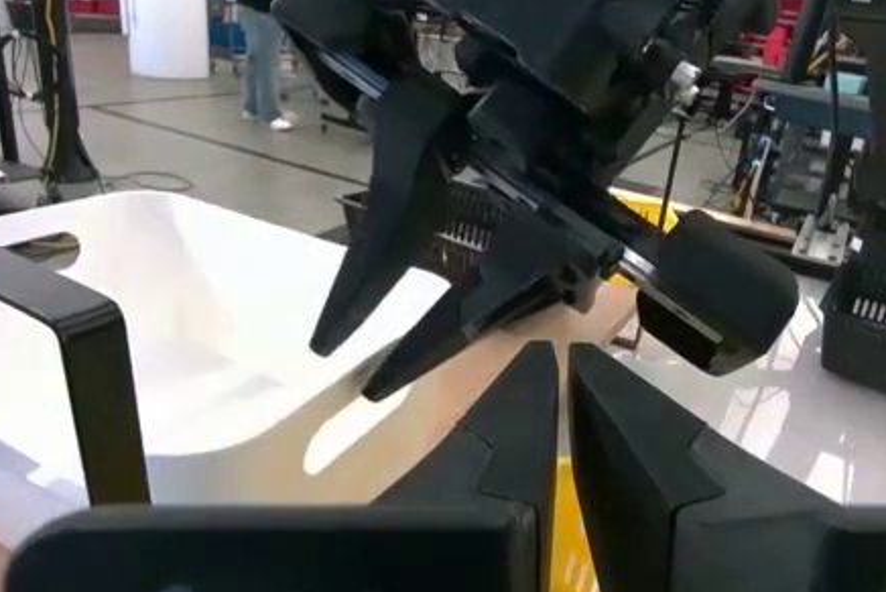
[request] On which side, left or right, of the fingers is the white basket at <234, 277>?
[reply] Left.
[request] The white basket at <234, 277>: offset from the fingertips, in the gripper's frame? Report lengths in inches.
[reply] Left by 6.4 in, down by 3.2 in and forward by 9.6 in.
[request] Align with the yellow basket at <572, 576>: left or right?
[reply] Right.
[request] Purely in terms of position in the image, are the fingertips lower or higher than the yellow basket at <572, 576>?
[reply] Higher.
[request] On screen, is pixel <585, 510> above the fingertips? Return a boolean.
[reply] False.
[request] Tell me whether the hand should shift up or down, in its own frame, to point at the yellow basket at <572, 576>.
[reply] Down.
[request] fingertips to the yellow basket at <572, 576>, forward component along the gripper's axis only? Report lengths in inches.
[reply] 4.3 in.
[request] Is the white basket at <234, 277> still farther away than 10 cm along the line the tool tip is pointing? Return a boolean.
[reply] True
